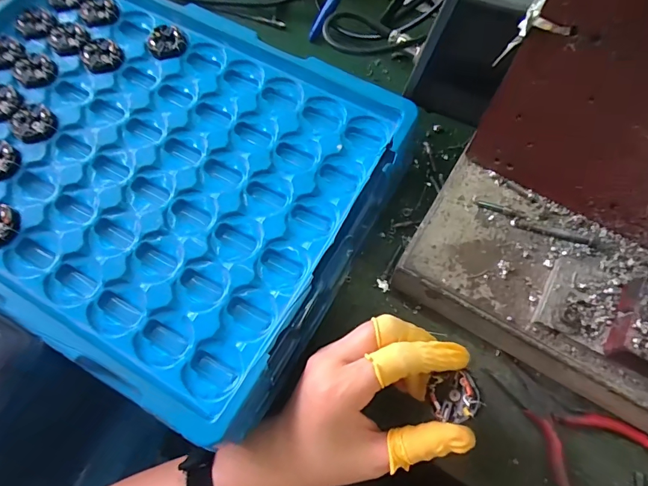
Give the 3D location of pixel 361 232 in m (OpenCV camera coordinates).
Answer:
(0.028, -0.008, 0.305)

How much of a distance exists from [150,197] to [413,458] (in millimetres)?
251

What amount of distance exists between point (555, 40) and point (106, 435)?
2.012ft

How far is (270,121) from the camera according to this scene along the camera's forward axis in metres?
0.32

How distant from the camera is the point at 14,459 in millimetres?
396

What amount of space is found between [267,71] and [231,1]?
0.16 m

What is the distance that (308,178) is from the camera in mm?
304

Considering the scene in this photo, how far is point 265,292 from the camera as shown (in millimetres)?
272

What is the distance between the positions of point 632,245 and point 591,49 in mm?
136

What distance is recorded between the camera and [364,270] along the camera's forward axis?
320mm

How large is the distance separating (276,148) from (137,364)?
0.18 meters

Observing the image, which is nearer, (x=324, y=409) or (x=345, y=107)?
(x=324, y=409)

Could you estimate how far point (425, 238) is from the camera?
276 millimetres

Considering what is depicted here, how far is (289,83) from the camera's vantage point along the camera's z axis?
33.7 cm

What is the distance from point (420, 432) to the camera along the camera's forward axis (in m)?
0.23

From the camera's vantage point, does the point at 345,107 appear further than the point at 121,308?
Yes

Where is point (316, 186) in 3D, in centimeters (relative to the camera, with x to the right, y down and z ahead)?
(-0.6, -4.2, 30.0)

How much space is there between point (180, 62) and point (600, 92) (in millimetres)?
313

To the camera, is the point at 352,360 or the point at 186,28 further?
the point at 186,28

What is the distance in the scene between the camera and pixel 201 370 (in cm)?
25.6

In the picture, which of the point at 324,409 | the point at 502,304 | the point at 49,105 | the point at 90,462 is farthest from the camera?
the point at 90,462

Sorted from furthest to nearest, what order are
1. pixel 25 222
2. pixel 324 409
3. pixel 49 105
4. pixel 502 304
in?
pixel 49 105 > pixel 25 222 > pixel 502 304 > pixel 324 409

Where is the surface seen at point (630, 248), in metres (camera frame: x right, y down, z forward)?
(0.203, 0.004, 0.269)
